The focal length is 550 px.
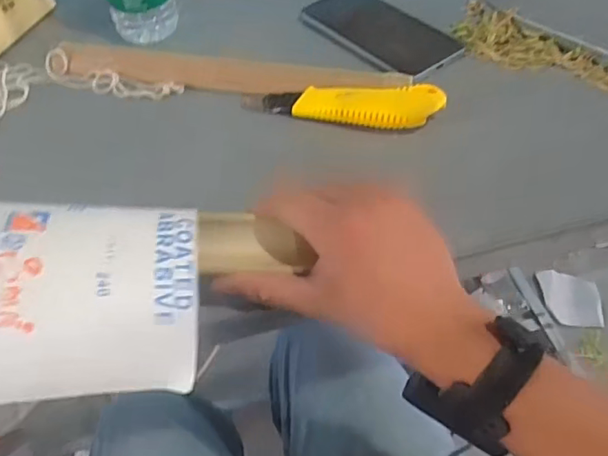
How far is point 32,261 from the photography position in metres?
0.263

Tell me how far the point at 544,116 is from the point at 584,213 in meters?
0.107

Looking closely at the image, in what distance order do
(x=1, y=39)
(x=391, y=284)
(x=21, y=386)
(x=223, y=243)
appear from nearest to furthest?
(x=21, y=386), (x=391, y=284), (x=223, y=243), (x=1, y=39)

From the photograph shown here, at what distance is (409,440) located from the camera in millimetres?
529

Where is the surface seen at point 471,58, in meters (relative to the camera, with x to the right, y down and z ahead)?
(0.151, -0.153, 0.493)

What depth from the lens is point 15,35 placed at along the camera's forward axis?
0.561m

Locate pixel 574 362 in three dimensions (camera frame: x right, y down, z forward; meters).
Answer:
(0.552, 0.275, 1.114)

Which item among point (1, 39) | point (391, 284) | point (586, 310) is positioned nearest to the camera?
point (391, 284)

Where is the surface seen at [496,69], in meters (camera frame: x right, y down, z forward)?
(0.169, -0.138, 0.478)

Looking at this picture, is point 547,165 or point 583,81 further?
point 583,81

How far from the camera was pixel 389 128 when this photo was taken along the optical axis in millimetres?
431

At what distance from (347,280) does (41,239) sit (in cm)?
15.8

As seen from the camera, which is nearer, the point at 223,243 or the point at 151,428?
the point at 223,243

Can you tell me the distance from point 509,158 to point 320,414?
326 mm

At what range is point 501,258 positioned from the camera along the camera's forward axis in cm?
35.3

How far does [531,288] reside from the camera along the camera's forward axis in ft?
4.088

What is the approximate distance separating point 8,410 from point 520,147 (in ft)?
1.657

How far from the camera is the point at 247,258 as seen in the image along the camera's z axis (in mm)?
332

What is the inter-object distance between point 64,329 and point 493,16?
46.3 centimetres

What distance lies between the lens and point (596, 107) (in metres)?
0.440

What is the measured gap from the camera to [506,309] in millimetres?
1215

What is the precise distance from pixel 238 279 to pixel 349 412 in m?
0.294

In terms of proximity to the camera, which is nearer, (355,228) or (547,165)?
(355,228)
